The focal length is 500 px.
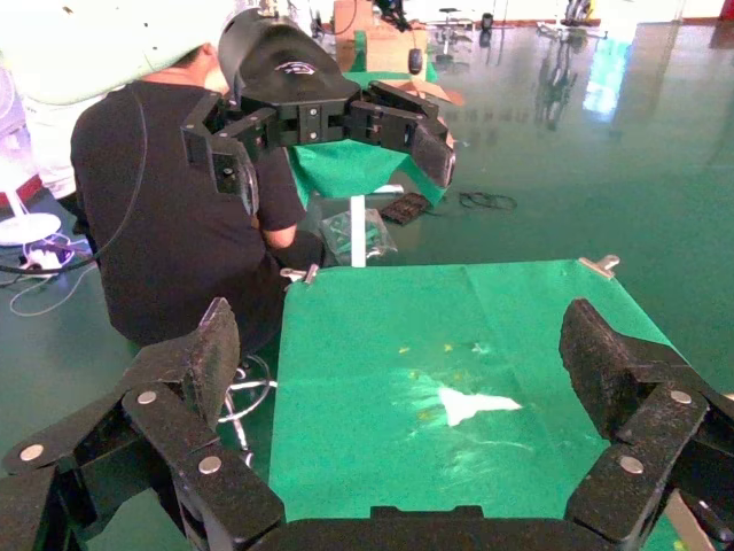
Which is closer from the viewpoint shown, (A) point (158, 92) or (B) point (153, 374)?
(B) point (153, 374)

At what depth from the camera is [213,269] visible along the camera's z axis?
3.113 feet

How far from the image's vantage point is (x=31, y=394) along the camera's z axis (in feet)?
5.237

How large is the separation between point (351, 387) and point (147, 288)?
50.2 cm

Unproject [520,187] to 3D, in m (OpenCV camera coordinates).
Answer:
(0.786, -0.450, 2.578)

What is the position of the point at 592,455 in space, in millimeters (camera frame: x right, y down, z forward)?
(267, 213, 588)

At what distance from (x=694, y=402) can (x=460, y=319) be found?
713mm

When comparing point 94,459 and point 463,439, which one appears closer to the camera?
point 94,459

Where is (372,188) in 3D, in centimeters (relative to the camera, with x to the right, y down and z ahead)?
(1.8, -31.4, 182.5)

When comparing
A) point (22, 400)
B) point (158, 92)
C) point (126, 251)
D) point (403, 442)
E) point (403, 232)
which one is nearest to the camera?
point (403, 442)

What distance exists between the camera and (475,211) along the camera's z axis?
7.838 ft

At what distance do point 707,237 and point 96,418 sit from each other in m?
2.553

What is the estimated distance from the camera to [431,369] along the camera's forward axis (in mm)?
711

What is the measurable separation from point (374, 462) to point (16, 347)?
1737 millimetres

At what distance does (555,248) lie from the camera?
210.2 centimetres

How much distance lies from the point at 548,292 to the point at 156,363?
32.70 inches

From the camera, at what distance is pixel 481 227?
2.268 m

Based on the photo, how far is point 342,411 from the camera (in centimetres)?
64.9

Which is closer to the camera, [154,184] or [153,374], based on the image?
[153,374]

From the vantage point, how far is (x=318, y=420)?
2.083 ft

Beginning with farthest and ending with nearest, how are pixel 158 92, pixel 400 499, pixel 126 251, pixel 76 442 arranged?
pixel 126 251 > pixel 158 92 > pixel 400 499 > pixel 76 442

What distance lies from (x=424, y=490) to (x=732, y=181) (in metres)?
2.819

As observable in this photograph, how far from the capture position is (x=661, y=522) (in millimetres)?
518
